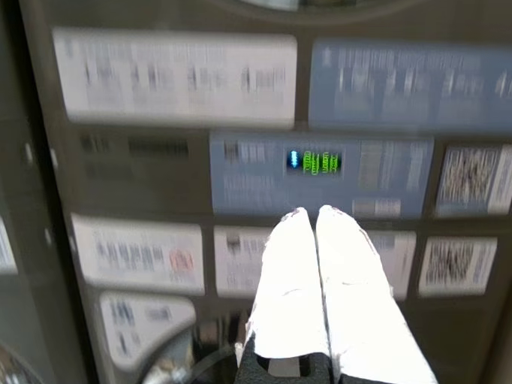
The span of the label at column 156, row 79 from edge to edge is 4.1 inches.
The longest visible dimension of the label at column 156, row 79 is 11.1 inches.
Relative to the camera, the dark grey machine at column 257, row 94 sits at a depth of 22.8 inches.
